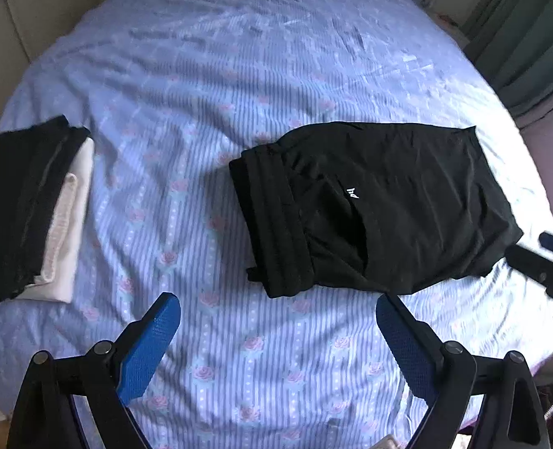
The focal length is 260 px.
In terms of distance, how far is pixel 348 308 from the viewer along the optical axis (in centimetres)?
27.8

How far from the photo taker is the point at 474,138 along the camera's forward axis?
41.3cm

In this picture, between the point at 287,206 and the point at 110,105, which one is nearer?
the point at 287,206

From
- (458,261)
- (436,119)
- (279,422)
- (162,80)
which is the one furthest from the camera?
(436,119)

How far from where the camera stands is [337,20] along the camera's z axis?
50.6 cm

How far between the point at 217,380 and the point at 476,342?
0.389 metres

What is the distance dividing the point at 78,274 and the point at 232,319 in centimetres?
20.2

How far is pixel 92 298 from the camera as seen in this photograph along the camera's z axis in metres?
0.236

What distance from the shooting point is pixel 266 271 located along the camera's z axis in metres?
0.240

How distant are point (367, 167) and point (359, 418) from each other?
32.5 centimetres

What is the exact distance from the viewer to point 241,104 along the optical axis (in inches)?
13.52

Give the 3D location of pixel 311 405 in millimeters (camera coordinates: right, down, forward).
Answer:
(40, 206, 234)

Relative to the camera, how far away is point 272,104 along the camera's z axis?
0.355 metres

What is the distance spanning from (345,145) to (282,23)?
1.273 ft

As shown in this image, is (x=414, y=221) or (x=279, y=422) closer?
(x=279, y=422)

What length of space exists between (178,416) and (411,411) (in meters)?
0.296

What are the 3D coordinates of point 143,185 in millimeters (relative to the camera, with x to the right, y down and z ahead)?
(-167, -49, 286)

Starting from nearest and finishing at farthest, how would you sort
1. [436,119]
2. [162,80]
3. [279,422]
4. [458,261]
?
[279,422] < [458,261] < [162,80] < [436,119]

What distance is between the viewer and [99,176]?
0.922 feet

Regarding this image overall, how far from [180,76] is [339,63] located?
0.990 feet

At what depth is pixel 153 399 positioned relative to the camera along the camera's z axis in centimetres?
20.9

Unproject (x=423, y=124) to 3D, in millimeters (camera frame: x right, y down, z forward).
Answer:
(267, -181, 379)
